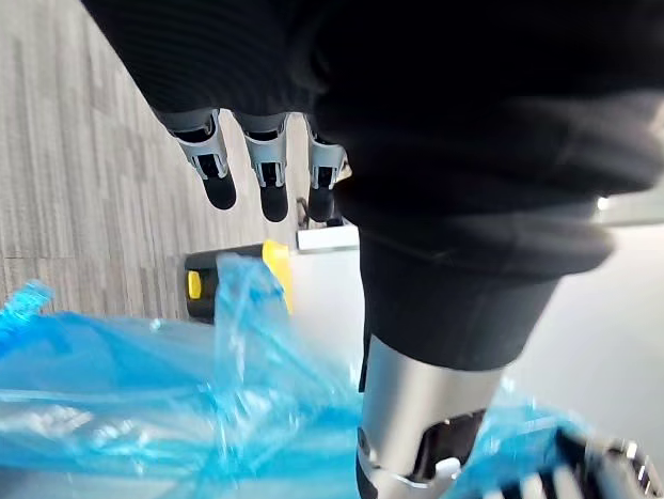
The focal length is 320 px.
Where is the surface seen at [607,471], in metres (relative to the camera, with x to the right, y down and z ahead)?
(0.095, 0.077, 0.106)

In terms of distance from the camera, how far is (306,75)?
6.2 centimetres

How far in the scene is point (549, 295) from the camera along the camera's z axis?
0.065 meters

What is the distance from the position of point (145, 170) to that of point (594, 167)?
1.269 m

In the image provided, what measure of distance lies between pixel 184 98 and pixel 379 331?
0.075 meters

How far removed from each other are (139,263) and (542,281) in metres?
1.155

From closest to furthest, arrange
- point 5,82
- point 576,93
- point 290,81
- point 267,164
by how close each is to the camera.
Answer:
point 576,93 < point 290,81 < point 267,164 < point 5,82

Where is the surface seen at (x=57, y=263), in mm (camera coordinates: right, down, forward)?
(-635, 33, 756)

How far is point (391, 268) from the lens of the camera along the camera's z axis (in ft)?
0.208

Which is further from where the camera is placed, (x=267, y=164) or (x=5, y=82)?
(x=5, y=82)

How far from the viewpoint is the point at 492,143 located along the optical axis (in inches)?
1.96

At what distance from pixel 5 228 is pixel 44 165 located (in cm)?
17.9

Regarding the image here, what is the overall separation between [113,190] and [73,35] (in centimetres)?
40.4

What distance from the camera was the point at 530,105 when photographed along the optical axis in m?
0.048

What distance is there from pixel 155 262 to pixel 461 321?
120.0cm

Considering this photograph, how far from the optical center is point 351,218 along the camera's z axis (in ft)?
0.214

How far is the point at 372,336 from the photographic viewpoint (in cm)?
7.7

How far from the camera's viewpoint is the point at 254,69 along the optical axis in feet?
0.224

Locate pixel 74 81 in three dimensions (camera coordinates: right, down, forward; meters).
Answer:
(-0.670, -0.435, 0.863)

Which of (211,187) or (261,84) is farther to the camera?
(211,187)

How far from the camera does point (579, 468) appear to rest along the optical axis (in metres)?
0.115

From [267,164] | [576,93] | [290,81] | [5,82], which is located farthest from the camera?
[5,82]

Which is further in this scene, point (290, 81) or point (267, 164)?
point (267, 164)
